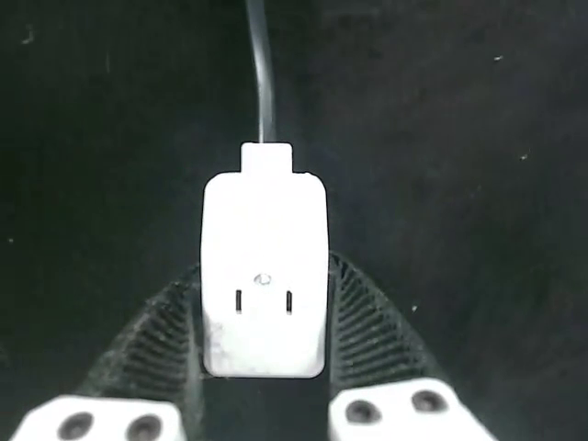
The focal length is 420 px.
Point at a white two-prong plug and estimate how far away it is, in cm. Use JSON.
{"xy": [264, 245], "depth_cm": 10.4}
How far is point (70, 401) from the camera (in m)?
0.07
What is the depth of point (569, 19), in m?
0.13
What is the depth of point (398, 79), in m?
0.13
